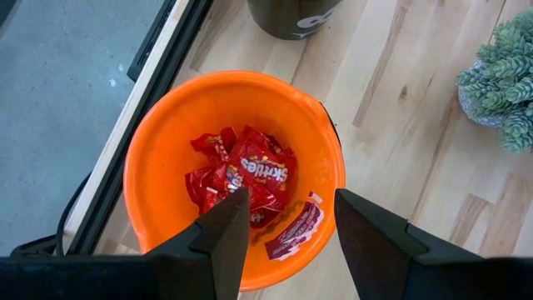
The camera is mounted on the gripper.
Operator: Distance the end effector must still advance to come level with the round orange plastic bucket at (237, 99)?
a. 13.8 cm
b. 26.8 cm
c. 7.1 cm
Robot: a
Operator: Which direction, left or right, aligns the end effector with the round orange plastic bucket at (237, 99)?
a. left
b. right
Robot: a
